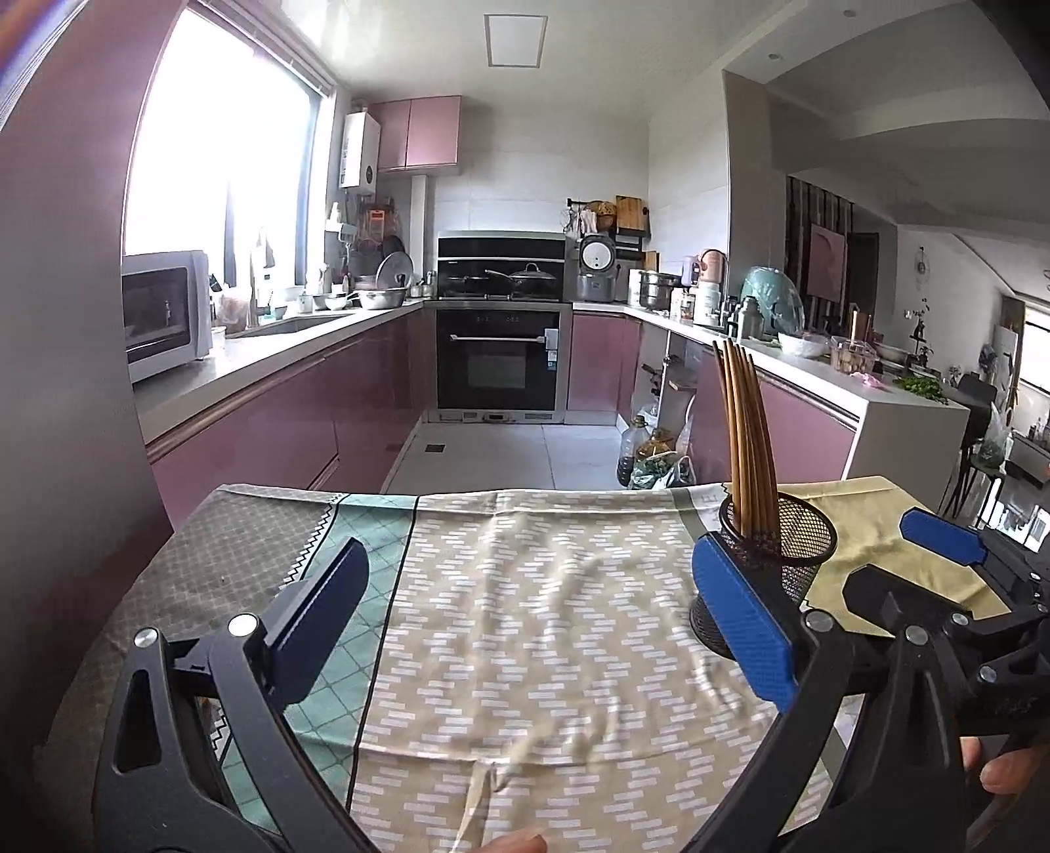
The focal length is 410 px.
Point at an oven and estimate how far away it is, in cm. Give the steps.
Pixel: (501, 359)
Endpoints: (437, 360), (568, 363)
Apparent size = √((568 − 437)² + (363 − 360)²) = 131 px
True size ≈ 81.5 cm
Depth = focal length × true size ÷ apparent size = 410 × 81.5 ÷ 131 = 255.1 cm
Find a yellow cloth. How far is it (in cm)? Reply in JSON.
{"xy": [865, 508], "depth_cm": 39.1}
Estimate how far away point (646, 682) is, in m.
0.217
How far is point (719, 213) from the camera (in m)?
1.685
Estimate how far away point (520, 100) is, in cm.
218.6
